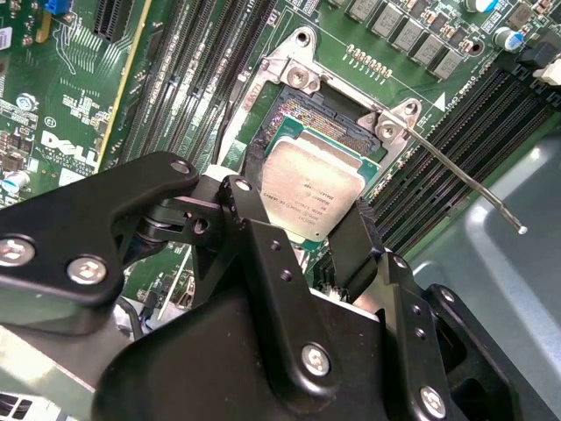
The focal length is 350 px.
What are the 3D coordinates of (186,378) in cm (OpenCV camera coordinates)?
(-1.5, 2.7, 5.5)

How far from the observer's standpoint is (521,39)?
0.13 metres

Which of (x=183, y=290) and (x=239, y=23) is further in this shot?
(x=183, y=290)

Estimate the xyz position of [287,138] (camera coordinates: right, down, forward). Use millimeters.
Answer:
(3, -27, 136)

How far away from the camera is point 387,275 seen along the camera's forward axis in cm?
11.2

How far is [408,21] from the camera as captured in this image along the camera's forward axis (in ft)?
0.43

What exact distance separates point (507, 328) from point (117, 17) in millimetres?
194

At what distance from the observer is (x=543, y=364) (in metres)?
0.12

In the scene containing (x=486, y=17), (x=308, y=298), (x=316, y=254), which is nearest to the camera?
(x=308, y=298)

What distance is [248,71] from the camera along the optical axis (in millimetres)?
144

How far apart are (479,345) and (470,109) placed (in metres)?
0.10

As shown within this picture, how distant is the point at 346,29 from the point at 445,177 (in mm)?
86

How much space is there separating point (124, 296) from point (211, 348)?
0.622 feet

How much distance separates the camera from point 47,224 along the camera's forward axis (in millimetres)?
65

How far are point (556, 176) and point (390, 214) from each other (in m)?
0.07

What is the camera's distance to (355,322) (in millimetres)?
89

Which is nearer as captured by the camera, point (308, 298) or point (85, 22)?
point (308, 298)

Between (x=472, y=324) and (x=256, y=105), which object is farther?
(x=256, y=105)

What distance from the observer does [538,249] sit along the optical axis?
0.478ft

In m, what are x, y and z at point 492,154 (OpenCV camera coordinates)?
(0.100, -0.025, 0.162)

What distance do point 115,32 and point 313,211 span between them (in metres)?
0.10

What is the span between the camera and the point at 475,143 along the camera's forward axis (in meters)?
0.16

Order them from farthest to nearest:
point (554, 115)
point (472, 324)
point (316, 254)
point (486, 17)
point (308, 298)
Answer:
point (316, 254)
point (554, 115)
point (486, 17)
point (472, 324)
point (308, 298)
